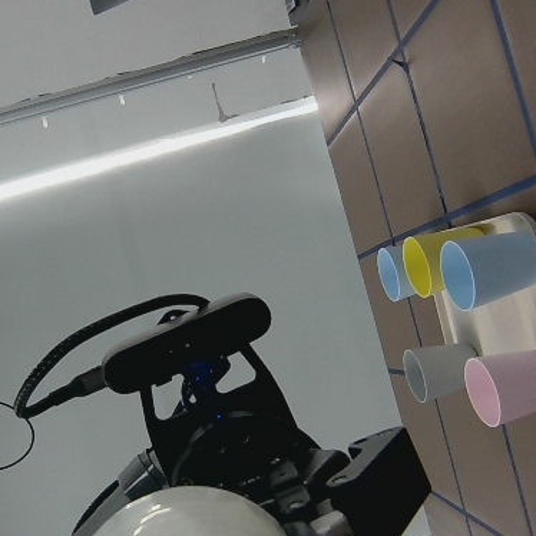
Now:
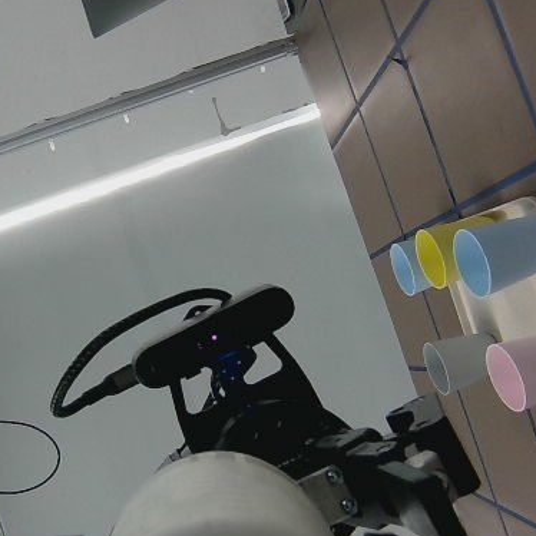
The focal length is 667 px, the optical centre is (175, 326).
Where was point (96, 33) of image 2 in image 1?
[97, 10]
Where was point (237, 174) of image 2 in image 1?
[230, 163]
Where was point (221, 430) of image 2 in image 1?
[188, 440]
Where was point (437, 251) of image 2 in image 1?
[424, 260]
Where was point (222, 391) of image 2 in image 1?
[193, 399]
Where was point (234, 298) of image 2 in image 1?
[211, 306]
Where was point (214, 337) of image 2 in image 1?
[187, 345]
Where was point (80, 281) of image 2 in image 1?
[66, 261]
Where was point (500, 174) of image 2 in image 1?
[493, 187]
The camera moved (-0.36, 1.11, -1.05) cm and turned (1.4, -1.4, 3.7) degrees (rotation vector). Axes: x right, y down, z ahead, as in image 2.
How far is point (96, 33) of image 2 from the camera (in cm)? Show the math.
Same point in image 1: (97, 10)
Lens distortion: small
Without the rotation = (97, 10) rotated by (-1.4, 1.4, -3.7) degrees = (95, 36)
Parallax in y = 36 - 33 = 3 px, too small to triangulate
Depth by eye ≈ 139.4 cm
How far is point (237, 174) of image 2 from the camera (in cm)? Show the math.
Same point in image 1: (230, 163)
Lens distortion: small
Without the rotation = (230, 163) rotated by (-1.4, 1.4, -3.7) degrees = (236, 176)
Parallax in y = 176 - 174 = 2 px, too small to triangulate
Depth by eye ≈ 260.3 cm
